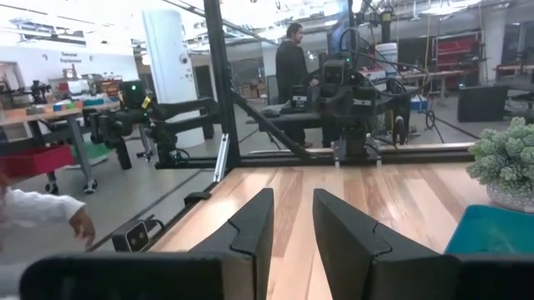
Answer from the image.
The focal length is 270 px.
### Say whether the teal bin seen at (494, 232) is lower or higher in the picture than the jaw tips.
Lower

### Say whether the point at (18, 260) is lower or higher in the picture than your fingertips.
Lower

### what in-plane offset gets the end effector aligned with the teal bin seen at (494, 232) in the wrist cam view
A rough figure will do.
Right by 273 mm, down by 156 mm

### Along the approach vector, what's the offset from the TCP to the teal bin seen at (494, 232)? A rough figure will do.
185 mm

